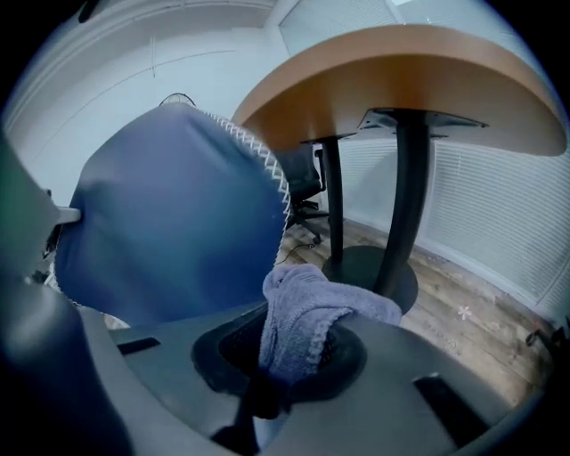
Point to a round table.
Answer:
(401, 80)

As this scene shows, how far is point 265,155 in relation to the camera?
0.109 metres

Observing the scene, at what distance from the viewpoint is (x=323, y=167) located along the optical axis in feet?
3.119

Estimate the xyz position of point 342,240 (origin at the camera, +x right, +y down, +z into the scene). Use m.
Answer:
(0.332, 0.056, 0.739)

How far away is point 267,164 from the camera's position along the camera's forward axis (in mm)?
111

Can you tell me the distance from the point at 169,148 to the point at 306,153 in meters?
1.267

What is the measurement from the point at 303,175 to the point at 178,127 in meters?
1.241

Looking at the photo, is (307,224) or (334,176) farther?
(307,224)

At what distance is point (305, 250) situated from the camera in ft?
3.313

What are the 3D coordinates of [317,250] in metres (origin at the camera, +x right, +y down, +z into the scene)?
(0.243, 0.145, 0.978)

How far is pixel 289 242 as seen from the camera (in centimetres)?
114.3

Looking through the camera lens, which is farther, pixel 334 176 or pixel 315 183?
pixel 315 183

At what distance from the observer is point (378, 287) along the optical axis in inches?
15.37

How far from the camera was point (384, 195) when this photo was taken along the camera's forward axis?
0.856m

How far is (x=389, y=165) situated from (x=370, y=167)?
148 mm

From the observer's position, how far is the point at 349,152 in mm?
946

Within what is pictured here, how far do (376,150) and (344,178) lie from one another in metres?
0.390

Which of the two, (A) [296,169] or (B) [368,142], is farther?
(A) [296,169]
